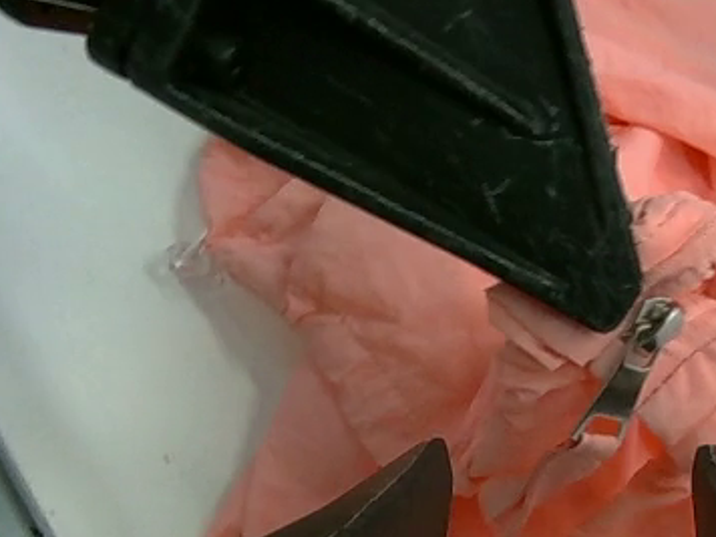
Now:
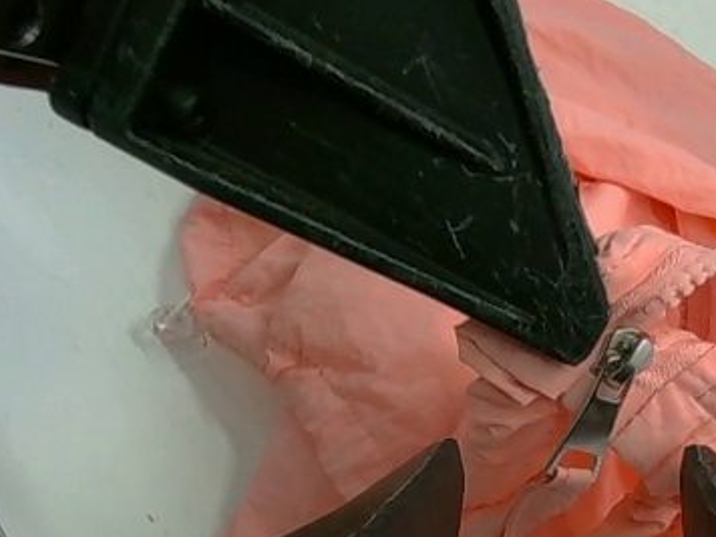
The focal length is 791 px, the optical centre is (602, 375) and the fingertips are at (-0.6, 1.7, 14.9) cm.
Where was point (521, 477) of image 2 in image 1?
[546, 442]
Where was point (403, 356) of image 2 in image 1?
[429, 309]
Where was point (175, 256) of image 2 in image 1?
[192, 190]
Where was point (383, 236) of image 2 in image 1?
[418, 197]
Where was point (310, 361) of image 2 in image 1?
[332, 307]
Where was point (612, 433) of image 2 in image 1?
[638, 400]
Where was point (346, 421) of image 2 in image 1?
[370, 372]
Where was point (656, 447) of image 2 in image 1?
[682, 417]
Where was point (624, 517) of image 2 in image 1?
[647, 485]
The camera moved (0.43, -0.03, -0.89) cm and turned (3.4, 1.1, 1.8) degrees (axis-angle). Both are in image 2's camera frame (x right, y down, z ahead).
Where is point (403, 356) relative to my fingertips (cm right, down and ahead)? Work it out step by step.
Match in image 1: (429, 309)
Lens distortion: small
With the camera's turn undone = (429, 309) rotated by (-3.4, -1.1, -1.8) degrees = (412, 362)
Shift in x = 412 - 403 = 9 px, too small to triangulate
Depth by eye ≈ 26.6 cm
Right of the camera = (x - centre x) * depth / focal length = (403 - 602) * 26.6 / 791 = -6.7 cm
Down from the camera = (y - centre y) * depth / focal length = (356 - 375) * 26.6 / 791 = -0.6 cm
From the fingertips = (right, down, depth) - fingertips = (-6.7, -0.6, 26.6) - (-0.6, 1.7, 14.9) = (-6.1, -2.3, 11.7) cm
Between the fingers? no
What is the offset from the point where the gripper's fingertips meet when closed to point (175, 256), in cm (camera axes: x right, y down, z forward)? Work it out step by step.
Match in image 1: (192, 190)
Lens distortion: small
With the camera's turn undone = (192, 190) rotated by (-3.4, -1.1, -1.8) degrees = (173, 250)
Shift in y = 250 - 256 = -6 px, too small to triangulate
Depth by eye ≈ 29.0 cm
Right of the camera = (x - centre x) * depth / focal length = (175 - 602) * 29.0 / 791 = -15.7 cm
Down from the camera = (y - centre y) * depth / focal length = (256 - 375) * 29.0 / 791 = -4.4 cm
From the fingertips = (right, down, depth) - fingertips = (-15.7, -4.4, 29.0) - (-0.6, 1.7, 14.9) = (-15.1, -6.1, 14.1) cm
Between the fingers? no
